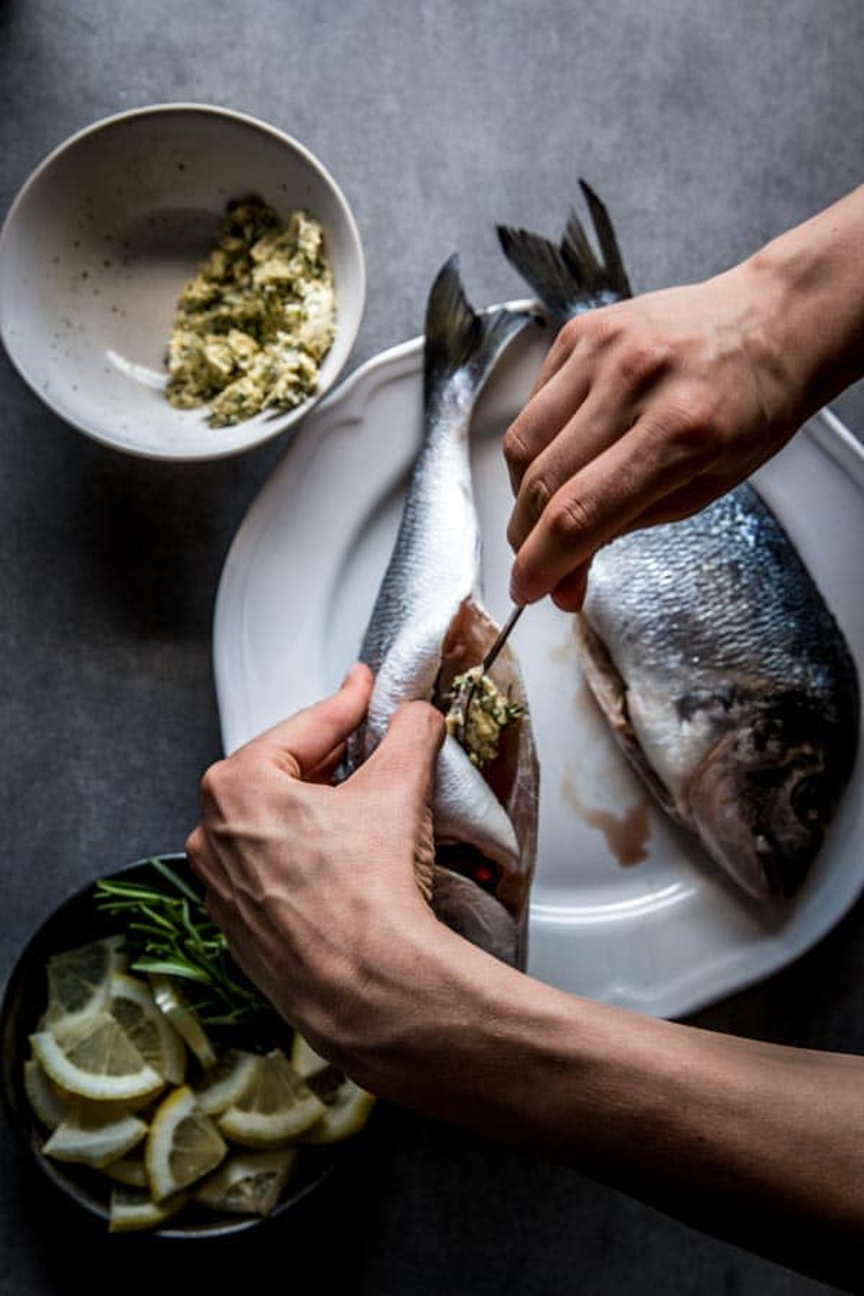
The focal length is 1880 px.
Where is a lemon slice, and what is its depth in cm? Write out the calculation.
Pixel: (95, 1060)
Endpoints: (30, 1036), (162, 1086)
Span in pixels = √((162 - 30)² + (1086 - 1036)²) = 141 px
True span ≈ 5.2 cm
Depth = focal length · true span / span in pixels = 1880 · 5.2 / 141 = 69.3 cm
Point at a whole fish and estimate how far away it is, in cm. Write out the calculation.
Pixel: (454, 638)
Endpoints: (442, 270), (477, 943)
Span in pixels = √((477 - 442)² + (943 - 270)²) = 674 px
True span ≈ 25.2 cm
Depth = focal length · true span / span in pixels = 1880 · 25.2 / 674 = 70.3 cm
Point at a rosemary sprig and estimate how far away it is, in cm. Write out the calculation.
Pixel: (186, 948)
Endpoints: (111, 879), (267, 1034)
Span in pixels = √((267 - 111)² + (1034 - 879)²) = 220 px
True span ≈ 8.4 cm
Depth = focal length · true span / span in pixels = 1880 · 8.4 / 220 = 71.8 cm
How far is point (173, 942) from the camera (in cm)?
71.6
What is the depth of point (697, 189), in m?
0.78
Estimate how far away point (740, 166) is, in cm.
78.0
